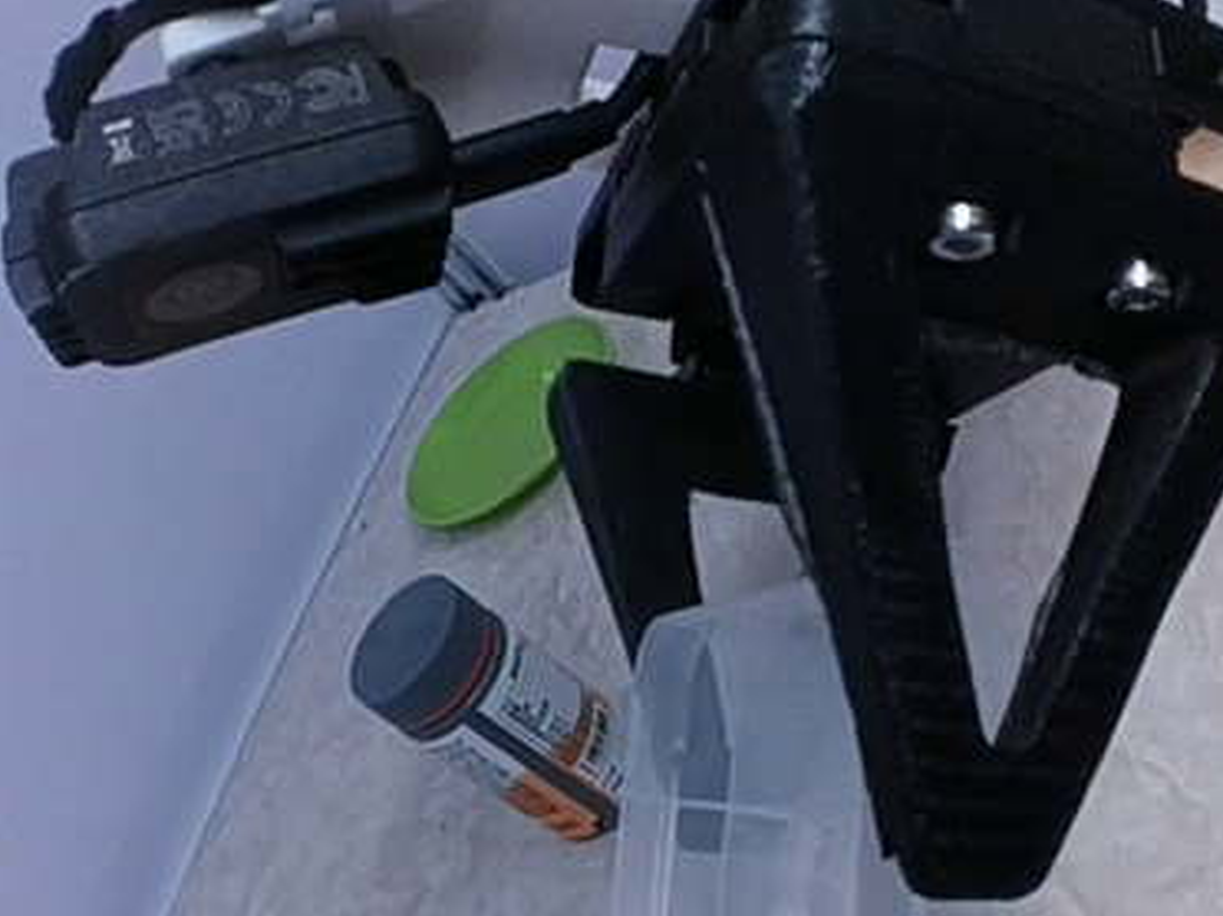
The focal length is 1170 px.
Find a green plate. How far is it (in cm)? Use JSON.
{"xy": [486, 453], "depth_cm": 65.4}
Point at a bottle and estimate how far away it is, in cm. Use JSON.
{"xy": [443, 667], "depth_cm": 37.1}
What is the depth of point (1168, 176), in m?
0.105
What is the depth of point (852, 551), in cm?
10.5
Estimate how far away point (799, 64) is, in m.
0.096
